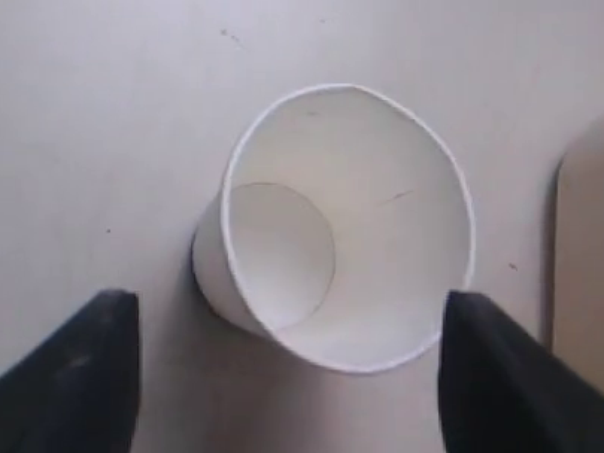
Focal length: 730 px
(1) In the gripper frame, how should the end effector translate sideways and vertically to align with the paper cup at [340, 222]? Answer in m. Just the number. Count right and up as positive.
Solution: (0.017, -0.046)
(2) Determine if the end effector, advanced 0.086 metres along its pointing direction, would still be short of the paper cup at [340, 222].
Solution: Yes.
